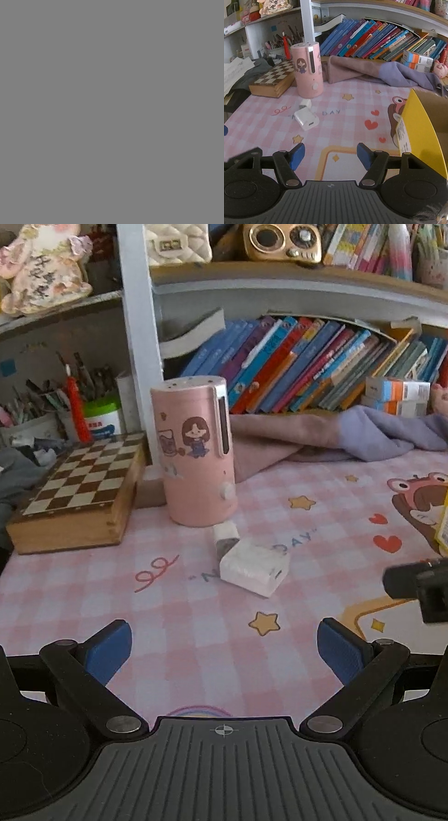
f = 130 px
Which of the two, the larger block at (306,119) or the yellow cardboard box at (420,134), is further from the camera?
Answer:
the larger block
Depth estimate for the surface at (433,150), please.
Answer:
about 130 mm
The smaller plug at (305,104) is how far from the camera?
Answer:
about 336 mm
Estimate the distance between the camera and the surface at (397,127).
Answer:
about 279 mm
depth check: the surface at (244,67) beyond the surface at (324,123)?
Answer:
yep
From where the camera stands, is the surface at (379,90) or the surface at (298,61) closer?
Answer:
the surface at (298,61)
